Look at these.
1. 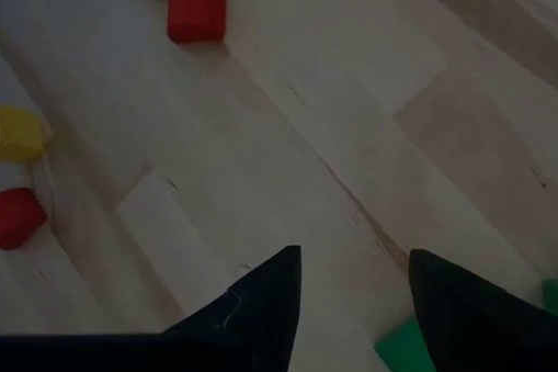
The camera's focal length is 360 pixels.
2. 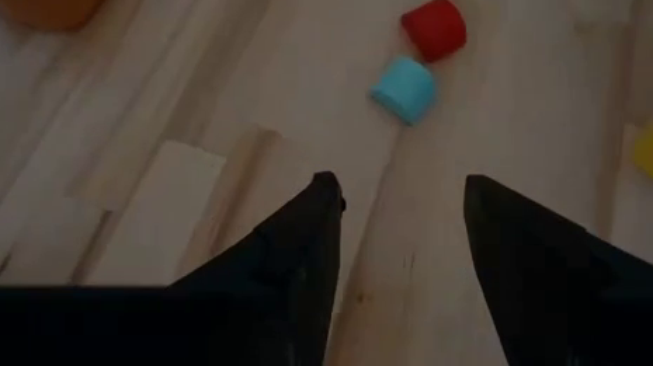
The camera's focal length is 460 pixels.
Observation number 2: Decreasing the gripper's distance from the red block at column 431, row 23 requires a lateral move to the right.
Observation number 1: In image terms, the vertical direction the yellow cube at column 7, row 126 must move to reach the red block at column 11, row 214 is down.
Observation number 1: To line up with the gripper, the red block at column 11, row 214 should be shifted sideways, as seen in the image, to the right.
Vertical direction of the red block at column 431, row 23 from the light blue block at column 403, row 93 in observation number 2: up
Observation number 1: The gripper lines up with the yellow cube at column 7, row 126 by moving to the left.
